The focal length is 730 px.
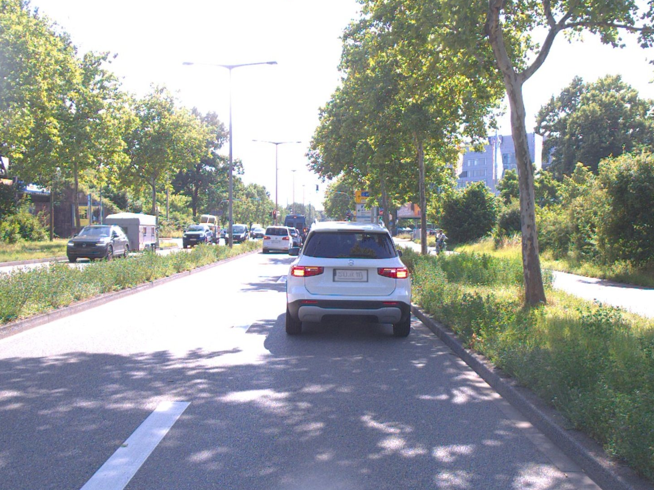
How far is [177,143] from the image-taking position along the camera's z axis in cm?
5781

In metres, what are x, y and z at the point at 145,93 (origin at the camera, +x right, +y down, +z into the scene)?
(-15.07, -12.00, 60.82)

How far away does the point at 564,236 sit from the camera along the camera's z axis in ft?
110

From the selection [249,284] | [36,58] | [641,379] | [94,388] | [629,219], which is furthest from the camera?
[36,58]

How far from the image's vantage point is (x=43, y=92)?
26.1 meters

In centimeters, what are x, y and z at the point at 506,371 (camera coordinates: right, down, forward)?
(181, 121, 734)

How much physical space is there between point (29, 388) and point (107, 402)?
1.04 m

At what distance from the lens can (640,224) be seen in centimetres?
2357

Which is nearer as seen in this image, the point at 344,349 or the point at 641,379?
the point at 641,379

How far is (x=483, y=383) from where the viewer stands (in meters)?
7.33

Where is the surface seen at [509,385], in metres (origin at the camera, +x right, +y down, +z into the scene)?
(1.73, 1.27, 6.90)

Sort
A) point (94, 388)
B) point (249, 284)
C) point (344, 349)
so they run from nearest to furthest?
1. point (94, 388)
2. point (344, 349)
3. point (249, 284)

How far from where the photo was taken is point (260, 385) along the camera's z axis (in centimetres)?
734

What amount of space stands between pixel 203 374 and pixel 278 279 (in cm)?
1461

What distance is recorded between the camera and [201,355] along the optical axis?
29.1 ft

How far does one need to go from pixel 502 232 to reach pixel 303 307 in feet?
123

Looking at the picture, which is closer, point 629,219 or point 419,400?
point 419,400

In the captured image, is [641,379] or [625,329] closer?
[641,379]

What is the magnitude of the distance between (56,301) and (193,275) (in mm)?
11211

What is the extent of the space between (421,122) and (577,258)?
11.0 meters

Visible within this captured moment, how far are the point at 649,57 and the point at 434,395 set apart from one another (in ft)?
36.0

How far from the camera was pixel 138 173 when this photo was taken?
196ft

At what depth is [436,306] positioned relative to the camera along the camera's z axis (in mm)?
12658
